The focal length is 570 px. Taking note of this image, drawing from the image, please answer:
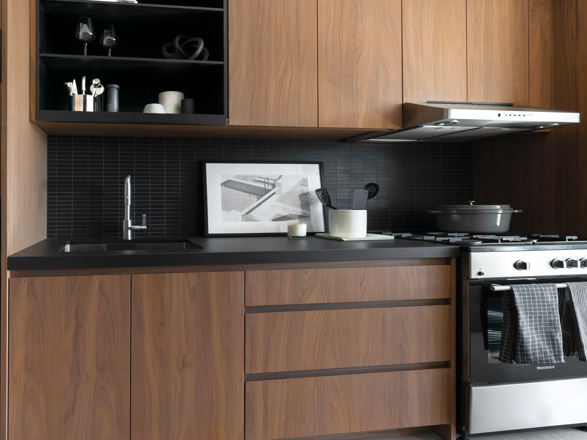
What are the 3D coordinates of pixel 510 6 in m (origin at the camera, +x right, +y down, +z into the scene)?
(1.12, -1.10, 2.87)

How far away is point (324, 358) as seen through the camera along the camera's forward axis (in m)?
2.30

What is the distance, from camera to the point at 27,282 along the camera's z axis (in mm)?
2046

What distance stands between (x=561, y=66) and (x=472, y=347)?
1.56m

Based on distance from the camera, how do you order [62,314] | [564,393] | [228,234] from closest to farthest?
[62,314] < [564,393] < [228,234]

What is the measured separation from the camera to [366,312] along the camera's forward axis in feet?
7.65

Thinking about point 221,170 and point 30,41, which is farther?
point 221,170

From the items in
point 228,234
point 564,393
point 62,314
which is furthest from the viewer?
point 228,234

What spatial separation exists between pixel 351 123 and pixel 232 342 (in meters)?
1.18

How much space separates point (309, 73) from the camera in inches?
104

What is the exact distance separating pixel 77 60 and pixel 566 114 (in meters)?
2.24

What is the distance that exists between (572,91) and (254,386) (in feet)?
6.91

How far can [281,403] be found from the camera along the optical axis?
228 centimetres

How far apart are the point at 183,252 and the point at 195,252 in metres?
0.05

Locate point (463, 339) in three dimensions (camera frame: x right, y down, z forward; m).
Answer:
(0.71, 0.50, 2.39)

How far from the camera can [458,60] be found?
281 centimetres

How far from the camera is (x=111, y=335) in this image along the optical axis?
2120mm

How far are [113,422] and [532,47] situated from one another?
2.64 metres

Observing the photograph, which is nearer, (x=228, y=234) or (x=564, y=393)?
(x=564, y=393)

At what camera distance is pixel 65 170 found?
2885 millimetres

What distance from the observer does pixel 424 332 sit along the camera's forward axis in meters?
2.39

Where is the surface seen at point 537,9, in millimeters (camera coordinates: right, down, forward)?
(1273, -1100, 2915)
